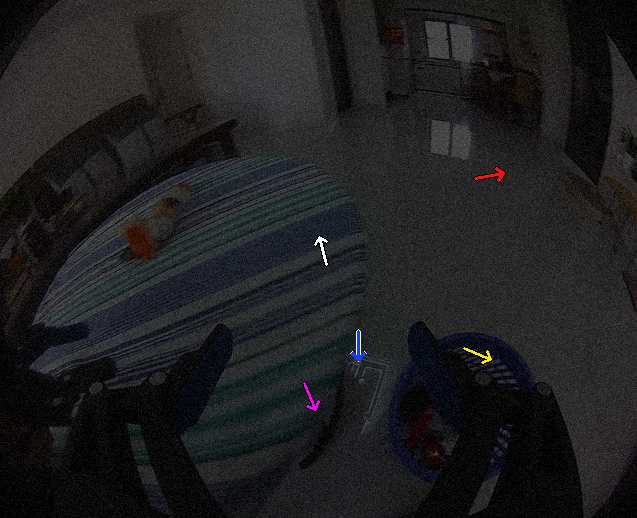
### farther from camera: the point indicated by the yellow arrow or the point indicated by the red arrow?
The point indicated by the red arrow is more distant.

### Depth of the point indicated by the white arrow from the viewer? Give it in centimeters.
Approximately 23.4 cm.

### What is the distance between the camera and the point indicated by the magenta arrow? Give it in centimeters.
That's 12.8 cm.

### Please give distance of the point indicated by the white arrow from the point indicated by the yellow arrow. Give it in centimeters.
Looks like 36.0 cm.

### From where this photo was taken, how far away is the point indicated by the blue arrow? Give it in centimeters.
About 59.9 cm.

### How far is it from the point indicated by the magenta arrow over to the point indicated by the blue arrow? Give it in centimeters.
The distance is about 50.9 cm.

